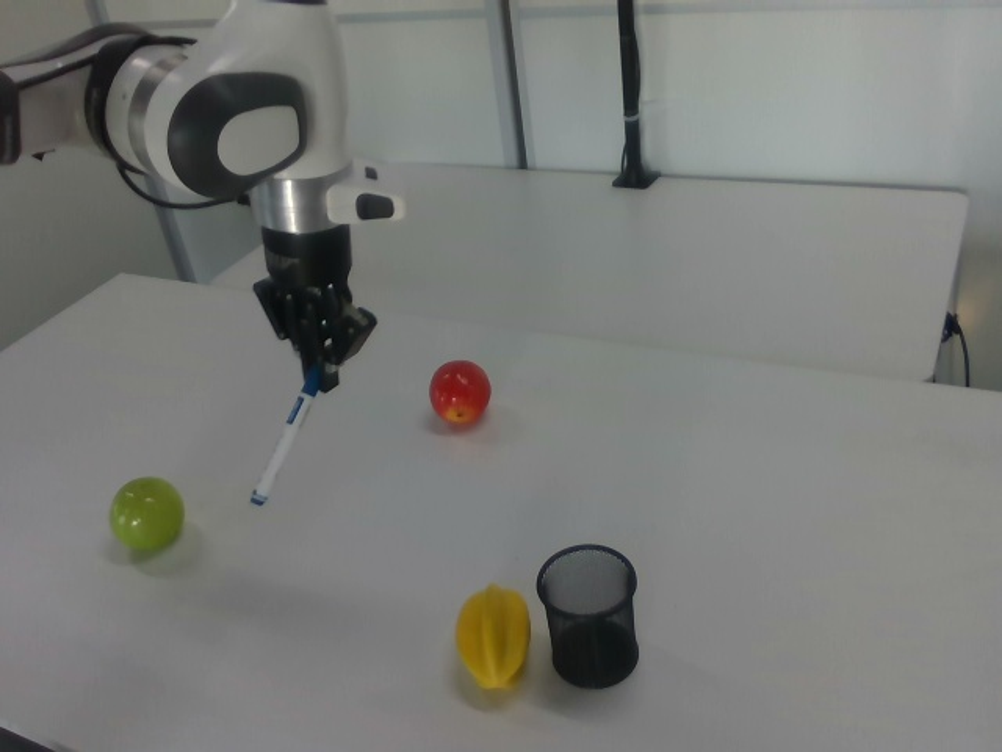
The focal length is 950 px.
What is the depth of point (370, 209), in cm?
79.0
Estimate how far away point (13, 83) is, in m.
0.653
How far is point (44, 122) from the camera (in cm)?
68.1
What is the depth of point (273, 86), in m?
0.682
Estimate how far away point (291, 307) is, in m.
0.861
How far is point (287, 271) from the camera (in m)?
0.810
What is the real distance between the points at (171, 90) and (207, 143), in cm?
4.3
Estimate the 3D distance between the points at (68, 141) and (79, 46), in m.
0.072
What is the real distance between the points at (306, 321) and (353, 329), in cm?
6.5
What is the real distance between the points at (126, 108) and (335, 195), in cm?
17.0
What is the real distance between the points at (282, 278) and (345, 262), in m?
0.055
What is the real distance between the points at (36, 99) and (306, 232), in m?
0.226
